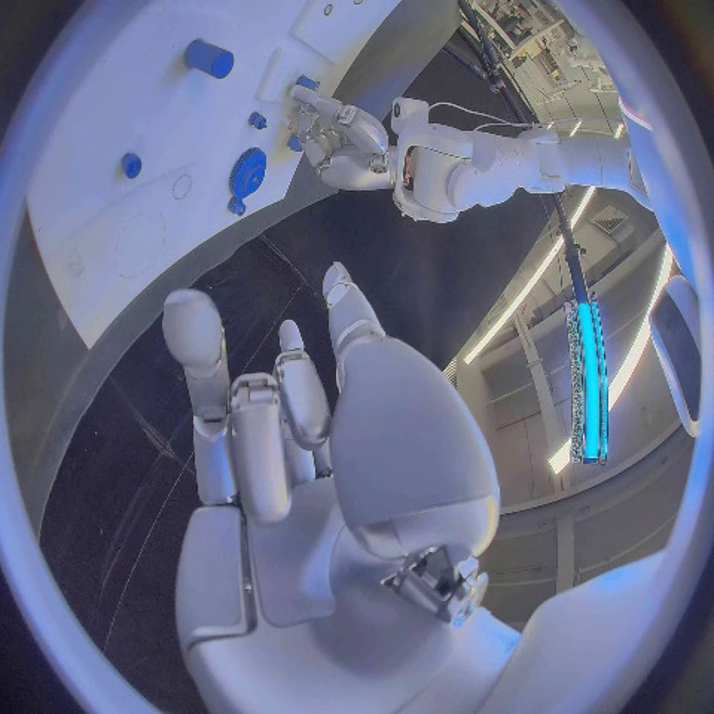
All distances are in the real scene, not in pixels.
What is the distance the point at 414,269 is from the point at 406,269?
0.043 metres

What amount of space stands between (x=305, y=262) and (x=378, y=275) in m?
0.399

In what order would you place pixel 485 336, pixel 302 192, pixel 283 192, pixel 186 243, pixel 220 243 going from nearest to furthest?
pixel 186 243 < pixel 220 243 < pixel 283 192 < pixel 302 192 < pixel 485 336

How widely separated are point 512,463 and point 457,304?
7.227 ft

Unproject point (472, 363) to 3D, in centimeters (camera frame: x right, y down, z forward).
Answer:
(162.0, 7.8, 237.1)

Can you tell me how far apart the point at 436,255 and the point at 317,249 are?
0.644 meters

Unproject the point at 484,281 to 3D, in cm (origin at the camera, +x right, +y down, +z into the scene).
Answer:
(82.8, -36.9, 104.4)

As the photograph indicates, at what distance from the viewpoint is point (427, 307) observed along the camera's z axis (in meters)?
1.135

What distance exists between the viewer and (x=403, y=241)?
3.153 feet

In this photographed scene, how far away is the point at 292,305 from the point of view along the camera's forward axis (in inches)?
38.38

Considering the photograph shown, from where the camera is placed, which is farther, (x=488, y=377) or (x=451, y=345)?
(x=488, y=377)

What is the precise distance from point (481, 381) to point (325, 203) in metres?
2.653

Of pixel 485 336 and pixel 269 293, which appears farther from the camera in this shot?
pixel 485 336

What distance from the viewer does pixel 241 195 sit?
213mm

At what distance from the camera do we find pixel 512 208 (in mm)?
815

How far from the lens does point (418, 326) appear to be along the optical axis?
119.6cm

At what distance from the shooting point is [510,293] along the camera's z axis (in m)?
2.289

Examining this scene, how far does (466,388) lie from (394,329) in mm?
1478

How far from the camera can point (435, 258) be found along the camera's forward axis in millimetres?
994

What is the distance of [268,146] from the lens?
206 millimetres

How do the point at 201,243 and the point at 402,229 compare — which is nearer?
the point at 201,243

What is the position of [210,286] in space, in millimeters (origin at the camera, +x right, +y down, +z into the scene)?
(-585, -235, 701)

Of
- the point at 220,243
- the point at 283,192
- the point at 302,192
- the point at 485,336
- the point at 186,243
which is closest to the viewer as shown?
the point at 186,243
